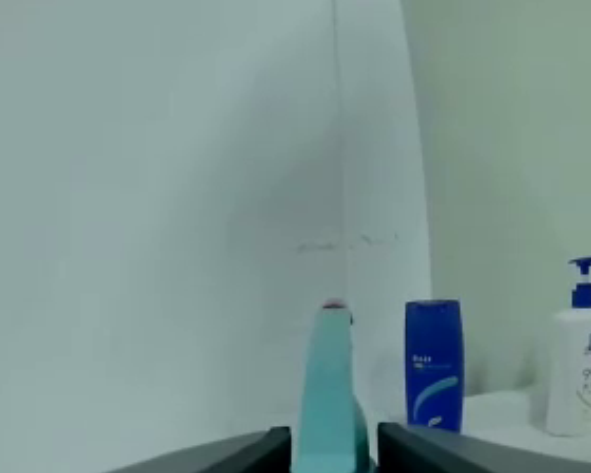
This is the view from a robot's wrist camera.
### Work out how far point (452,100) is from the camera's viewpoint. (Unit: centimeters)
The depth is 51 cm.

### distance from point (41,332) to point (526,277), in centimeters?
~77 cm

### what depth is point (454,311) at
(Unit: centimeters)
It's 26 cm away.

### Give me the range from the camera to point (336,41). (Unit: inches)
It's 16 in away.

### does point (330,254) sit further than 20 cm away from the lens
Yes

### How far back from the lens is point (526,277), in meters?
0.46 m or so.

